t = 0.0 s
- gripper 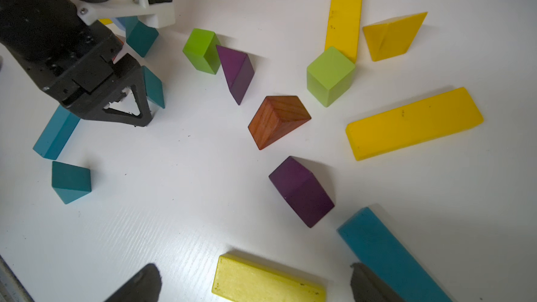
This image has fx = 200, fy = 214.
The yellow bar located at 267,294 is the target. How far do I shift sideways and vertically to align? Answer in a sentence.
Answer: To center the yellow bar located at 267,294 on the tool axis, the gripper moves 0.5 inches to the right and 2.9 inches down.
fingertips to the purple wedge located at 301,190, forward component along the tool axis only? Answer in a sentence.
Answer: Measured along the approach axis, the fingertips are short of the purple wedge located at 301,190 by 2.9 inches.
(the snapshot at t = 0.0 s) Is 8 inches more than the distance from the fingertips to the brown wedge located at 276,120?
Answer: yes
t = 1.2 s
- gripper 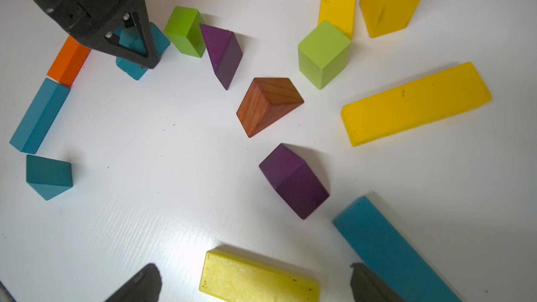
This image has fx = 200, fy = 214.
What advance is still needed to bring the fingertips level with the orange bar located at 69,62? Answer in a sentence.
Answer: Along where the gripper points, the separation between its tips and the orange bar located at 69,62 is 8.7 inches.
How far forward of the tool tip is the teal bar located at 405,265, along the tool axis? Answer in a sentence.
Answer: The remaining forward travel before the fingers are even with the teal bar located at 405,265 is 1.1 inches.
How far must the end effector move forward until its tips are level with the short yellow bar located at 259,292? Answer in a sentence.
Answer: The short yellow bar located at 259,292 lies ahead of the gripper tips, along the gripper axis, by 1.2 inches.
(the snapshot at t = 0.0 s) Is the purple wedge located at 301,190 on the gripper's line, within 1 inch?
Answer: no
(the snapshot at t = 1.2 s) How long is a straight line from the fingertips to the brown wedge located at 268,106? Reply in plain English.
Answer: Distance from the fingertips to the brown wedge located at 268,106: 4.5 inches.
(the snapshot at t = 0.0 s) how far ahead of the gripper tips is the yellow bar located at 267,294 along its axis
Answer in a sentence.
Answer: Looking down the gripper's axis, the fingertips are behind the yellow bar located at 267,294 by 1.5 inches.
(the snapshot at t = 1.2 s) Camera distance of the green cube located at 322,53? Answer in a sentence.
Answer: The scene depth at the green cube located at 322,53 is 6.3 inches.
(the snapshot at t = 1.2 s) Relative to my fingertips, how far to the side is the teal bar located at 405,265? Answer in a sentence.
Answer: The side offset from the fingertips to the teal bar located at 405,265 works out to 3.9 inches to the right.
